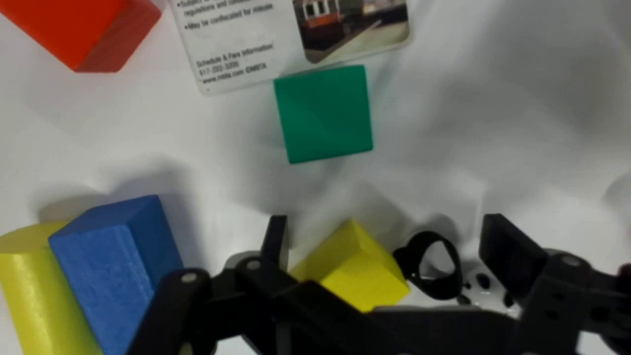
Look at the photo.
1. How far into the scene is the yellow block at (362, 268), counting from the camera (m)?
Estimated at 0.136 meters.
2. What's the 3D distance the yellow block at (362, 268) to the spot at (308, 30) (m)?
That's roughly 0.092 meters.
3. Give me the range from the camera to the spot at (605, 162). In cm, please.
About 15.9 centimeters from the camera.
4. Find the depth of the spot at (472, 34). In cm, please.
Estimated at 14.0 centimeters.
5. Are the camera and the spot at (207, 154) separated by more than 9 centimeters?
Yes
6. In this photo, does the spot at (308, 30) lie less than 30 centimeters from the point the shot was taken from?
Yes
